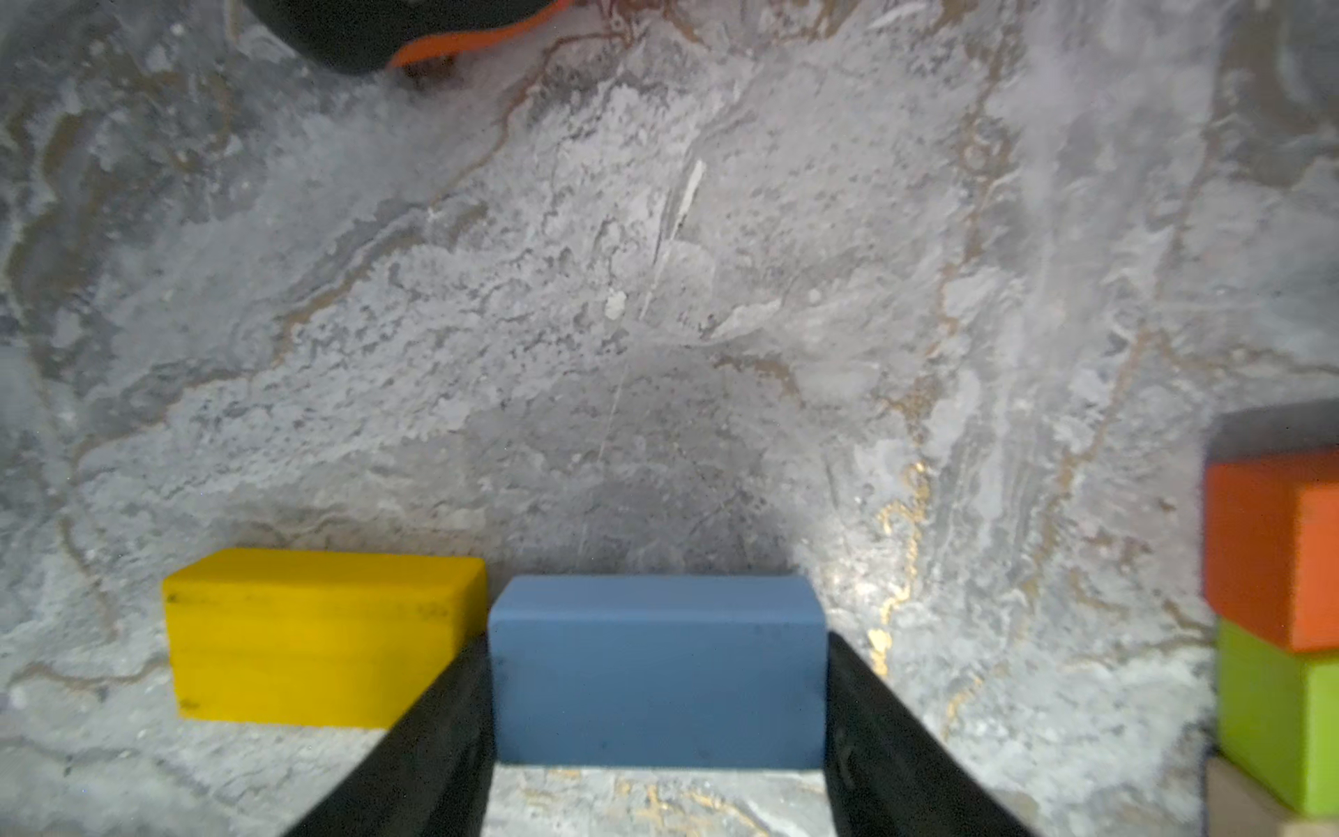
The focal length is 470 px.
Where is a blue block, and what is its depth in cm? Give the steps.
Location: (644, 669)
Edges: (493, 672), (826, 672)
Span in the image = 826 - 493 = 333 px
Real span ≈ 5.9 cm
Distance = focal length * real span / span in the image = 470 * 5.9 / 333 = 8.3 cm
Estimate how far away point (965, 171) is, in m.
0.087
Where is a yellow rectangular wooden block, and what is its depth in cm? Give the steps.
Location: (304, 637)
Edges: (167, 632), (465, 644)
Span in the image = sqrt((465 - 167)^2 + (644 - 632)^2) = 298 px
Real span ≈ 5.9 cm
Distance = focal length * real span / span in the image = 470 * 5.9 / 298 = 9.3 cm
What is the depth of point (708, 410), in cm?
9.5
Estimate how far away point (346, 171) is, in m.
0.092
